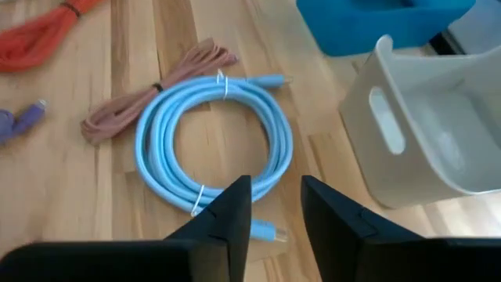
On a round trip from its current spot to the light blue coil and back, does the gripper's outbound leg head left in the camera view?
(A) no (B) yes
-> B
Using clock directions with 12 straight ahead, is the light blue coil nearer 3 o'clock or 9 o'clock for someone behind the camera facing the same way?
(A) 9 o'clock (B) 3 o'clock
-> A
